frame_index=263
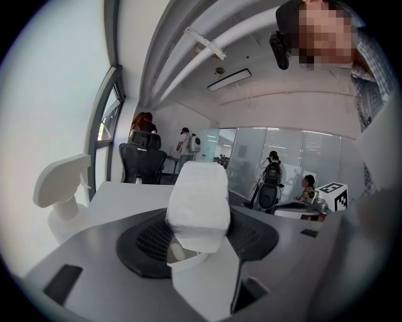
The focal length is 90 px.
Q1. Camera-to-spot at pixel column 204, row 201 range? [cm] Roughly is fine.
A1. I'd estimate 8 cm.

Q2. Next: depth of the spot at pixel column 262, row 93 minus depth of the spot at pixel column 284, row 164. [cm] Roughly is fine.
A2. by 37 cm

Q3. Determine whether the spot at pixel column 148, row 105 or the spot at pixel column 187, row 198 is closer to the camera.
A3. The spot at pixel column 187, row 198 is in front.

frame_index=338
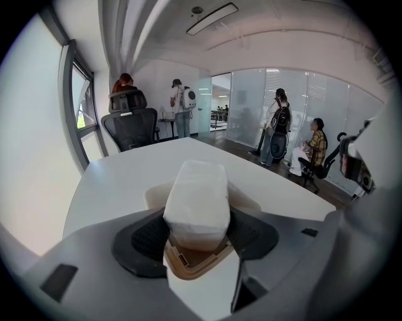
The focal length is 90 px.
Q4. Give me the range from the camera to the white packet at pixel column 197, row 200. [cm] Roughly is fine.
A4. About 8 cm from the camera.

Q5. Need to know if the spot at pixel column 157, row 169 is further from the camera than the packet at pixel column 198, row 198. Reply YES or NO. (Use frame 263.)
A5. YES

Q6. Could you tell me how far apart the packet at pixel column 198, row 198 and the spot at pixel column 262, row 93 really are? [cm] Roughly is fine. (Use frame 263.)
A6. ~389 cm

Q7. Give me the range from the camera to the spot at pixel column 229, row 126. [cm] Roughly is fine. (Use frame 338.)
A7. It's roughly 311 cm from the lens.

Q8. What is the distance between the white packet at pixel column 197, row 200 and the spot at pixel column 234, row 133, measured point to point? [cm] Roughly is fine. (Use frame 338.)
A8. About 335 cm.

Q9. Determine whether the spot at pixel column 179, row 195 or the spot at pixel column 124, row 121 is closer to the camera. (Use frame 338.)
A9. I'd say the spot at pixel column 179, row 195.

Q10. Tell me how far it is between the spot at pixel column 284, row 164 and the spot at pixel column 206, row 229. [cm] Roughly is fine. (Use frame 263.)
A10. It comes to 302 cm.

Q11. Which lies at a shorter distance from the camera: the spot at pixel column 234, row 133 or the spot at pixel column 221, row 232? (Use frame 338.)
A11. That's the spot at pixel column 221, row 232.

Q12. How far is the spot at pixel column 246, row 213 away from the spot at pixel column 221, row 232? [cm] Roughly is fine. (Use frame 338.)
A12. Looks like 3 cm.

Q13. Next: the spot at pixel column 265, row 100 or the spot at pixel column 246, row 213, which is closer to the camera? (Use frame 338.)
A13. That's the spot at pixel column 246, row 213.

